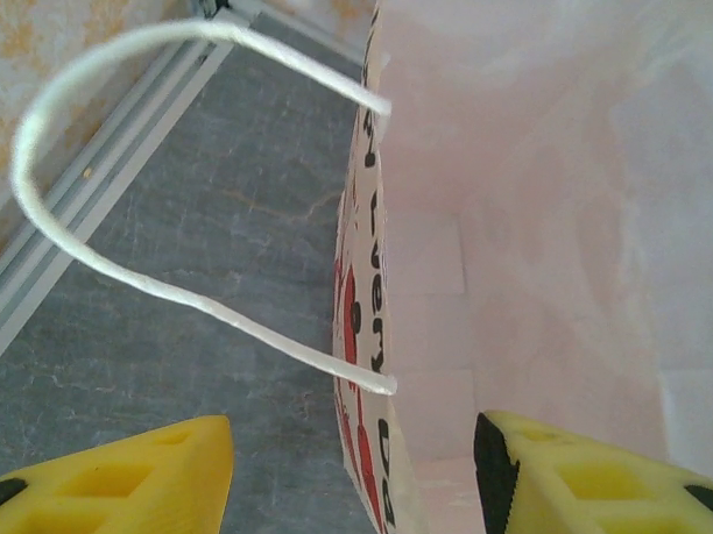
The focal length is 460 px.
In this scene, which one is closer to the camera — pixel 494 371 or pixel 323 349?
pixel 494 371

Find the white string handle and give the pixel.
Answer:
(374, 382)

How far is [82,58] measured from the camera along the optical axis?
1.229 ft

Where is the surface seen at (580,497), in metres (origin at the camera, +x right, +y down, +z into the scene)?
(0.035, 0.036, 0.071)

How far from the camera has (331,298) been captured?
387 millimetres

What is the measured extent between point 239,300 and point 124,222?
0.12 m

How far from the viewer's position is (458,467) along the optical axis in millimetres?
368

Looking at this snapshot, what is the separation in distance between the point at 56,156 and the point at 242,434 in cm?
30.1

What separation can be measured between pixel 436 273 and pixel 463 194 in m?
0.07

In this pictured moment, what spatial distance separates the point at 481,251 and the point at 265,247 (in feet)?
0.59

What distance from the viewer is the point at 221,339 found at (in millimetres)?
367

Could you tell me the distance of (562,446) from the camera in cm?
7.4

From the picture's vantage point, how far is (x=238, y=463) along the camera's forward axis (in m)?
0.35

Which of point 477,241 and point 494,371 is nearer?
point 494,371

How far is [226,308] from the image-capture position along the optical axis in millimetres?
372

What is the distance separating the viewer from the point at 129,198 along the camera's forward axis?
15.14 inches

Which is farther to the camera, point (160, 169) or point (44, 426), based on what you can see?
point (160, 169)

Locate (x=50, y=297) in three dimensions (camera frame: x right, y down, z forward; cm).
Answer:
(-24.5, 2.4, 35.8)
